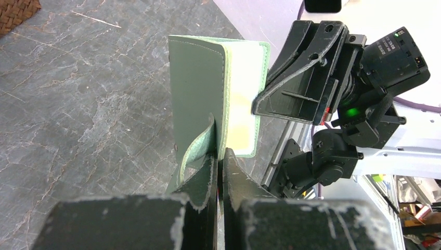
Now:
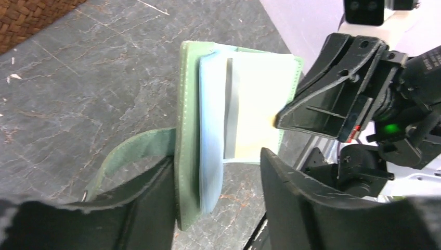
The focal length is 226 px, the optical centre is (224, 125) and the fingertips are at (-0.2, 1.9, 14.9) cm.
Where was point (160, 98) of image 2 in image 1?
[121, 113]
